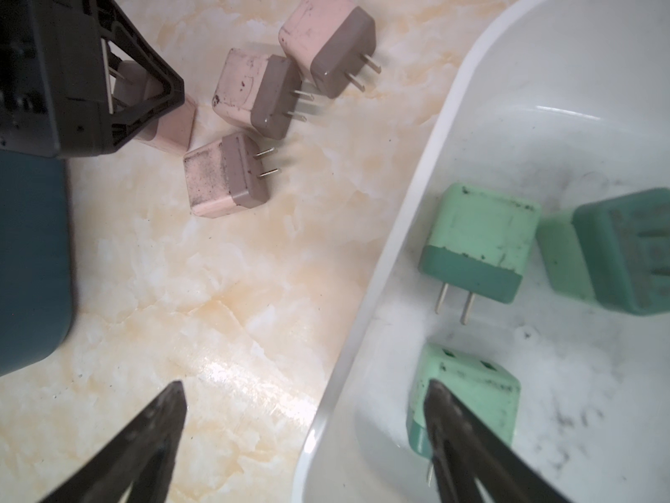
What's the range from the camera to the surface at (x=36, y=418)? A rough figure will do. 22 centimetres.
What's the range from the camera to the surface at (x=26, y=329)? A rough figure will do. 17 centimetres.
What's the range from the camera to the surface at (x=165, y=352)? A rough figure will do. 20 centimetres.
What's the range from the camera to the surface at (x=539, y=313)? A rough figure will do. 16 centimetres.
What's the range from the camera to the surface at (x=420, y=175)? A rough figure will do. 11 centimetres.
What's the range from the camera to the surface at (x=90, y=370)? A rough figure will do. 21 centimetres.
